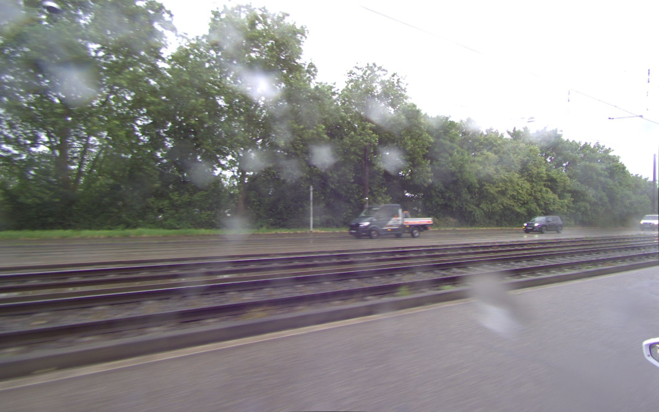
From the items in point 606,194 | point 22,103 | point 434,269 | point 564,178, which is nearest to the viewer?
point 434,269

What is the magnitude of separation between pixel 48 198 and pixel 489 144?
43.3 metres

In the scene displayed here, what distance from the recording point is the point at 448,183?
34.5m

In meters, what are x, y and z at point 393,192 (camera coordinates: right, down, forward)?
(6.67, -1.63, 36.61)

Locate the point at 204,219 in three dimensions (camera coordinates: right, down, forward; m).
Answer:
(-9.95, 0.81, 26.41)

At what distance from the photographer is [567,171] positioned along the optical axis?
157 ft

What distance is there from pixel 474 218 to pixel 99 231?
3567cm

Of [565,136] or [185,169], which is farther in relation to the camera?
[565,136]

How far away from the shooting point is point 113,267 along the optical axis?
7962mm

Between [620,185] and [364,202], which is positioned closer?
[364,202]

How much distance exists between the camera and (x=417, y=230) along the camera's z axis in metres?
24.0

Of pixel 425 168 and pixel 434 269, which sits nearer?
pixel 434 269

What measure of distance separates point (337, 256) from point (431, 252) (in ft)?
12.2

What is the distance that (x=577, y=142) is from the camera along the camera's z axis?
174 feet

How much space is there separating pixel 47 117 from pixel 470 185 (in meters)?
35.7

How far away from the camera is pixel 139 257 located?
406 inches

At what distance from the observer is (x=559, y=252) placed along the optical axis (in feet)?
41.4

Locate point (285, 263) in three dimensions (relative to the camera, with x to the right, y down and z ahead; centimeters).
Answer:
(-118, 134, 853)

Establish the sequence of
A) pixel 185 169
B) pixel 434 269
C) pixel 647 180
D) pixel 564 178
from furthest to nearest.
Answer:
pixel 647 180 > pixel 564 178 > pixel 185 169 > pixel 434 269

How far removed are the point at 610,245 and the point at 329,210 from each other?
2088 centimetres

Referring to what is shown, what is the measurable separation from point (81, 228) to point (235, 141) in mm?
10812

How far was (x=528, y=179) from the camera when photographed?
138 feet

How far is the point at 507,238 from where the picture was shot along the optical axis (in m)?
17.4
